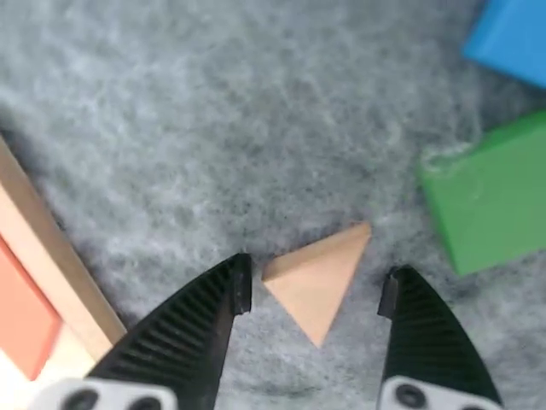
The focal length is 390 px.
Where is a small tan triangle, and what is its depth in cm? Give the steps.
Position in the image: (317, 278)
Opposite edges: (280, 256), (347, 287)
Span in the image = √((347 - 280)² + (287 - 256)²) = 74 px
Actual span ≈ 2.1 cm
Distance = focal length · actual span / span in the image = 390 · 2.1 / 74 = 11.1 cm
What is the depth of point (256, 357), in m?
0.14
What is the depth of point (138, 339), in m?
0.09
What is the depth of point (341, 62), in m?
0.09
